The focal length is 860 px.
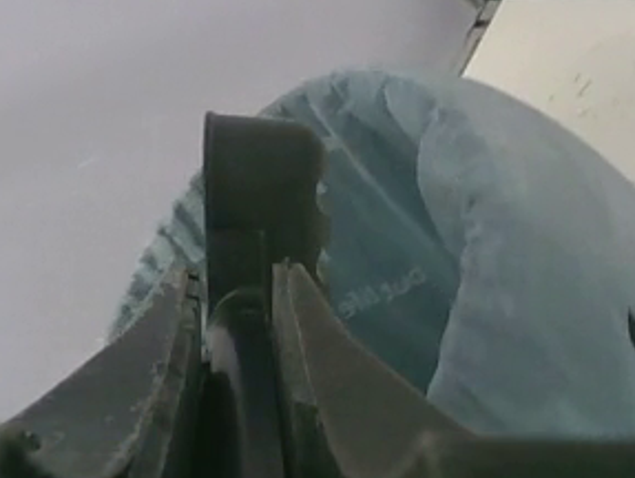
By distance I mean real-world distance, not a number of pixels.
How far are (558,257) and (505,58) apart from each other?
0.491 metres

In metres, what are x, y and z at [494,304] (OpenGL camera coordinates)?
(0.054, -0.020, -0.273)

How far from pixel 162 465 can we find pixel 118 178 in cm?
65.5

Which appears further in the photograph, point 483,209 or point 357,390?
point 483,209

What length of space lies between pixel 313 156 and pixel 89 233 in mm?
553

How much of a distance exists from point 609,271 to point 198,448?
0.222m

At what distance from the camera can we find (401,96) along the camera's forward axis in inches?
13.76

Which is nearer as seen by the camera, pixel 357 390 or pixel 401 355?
pixel 357 390

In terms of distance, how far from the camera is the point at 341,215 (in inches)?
17.93

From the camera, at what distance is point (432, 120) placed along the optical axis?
1.062 feet

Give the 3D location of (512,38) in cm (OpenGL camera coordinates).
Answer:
(16.7, 17.3, -74.7)

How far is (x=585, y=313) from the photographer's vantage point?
28.4 centimetres

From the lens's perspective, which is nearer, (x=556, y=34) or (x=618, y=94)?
(x=618, y=94)

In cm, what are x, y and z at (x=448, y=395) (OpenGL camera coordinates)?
(3.9, -4.7, -27.0)

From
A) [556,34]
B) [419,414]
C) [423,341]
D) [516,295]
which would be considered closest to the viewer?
[419,414]

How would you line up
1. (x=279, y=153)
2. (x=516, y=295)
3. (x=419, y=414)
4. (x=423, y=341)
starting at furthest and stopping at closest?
(x=423, y=341) > (x=516, y=295) > (x=279, y=153) > (x=419, y=414)

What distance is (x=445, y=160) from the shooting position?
311 millimetres

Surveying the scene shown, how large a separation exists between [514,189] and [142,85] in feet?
1.537

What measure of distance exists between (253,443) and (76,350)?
656 millimetres

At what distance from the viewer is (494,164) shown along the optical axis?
302 millimetres

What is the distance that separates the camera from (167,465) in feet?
0.253

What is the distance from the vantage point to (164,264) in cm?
45.7

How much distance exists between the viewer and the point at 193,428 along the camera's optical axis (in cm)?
10.6
